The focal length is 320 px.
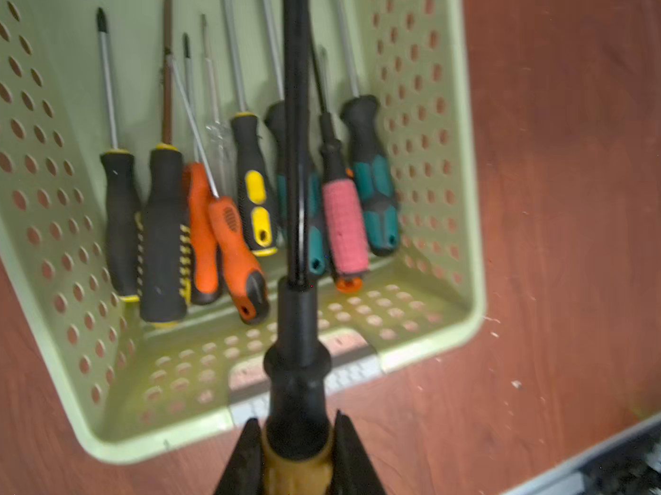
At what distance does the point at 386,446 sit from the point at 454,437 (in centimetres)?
6.9

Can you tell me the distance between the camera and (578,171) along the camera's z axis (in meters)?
0.30

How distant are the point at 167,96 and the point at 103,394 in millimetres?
165

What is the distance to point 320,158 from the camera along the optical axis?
0.22 metres

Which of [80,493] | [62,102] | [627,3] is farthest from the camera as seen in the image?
[627,3]

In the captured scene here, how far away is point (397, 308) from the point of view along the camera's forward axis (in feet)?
0.66

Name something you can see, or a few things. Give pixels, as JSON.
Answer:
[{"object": "screwdriver", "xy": [297, 337]}]

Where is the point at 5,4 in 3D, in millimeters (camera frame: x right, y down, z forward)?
(-163, -115, 144)

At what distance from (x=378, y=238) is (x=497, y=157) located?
134mm

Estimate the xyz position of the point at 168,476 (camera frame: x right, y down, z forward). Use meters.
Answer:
(-0.127, 0.167, 0.240)

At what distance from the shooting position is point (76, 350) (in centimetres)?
14.1

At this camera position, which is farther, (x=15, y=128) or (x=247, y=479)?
(x=15, y=128)

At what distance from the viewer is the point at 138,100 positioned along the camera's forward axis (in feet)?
0.63

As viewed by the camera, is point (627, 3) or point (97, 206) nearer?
point (97, 206)

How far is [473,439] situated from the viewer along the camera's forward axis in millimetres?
319

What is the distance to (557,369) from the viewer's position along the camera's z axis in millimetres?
335

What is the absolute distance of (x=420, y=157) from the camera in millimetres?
208

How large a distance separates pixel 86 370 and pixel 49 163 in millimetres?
101
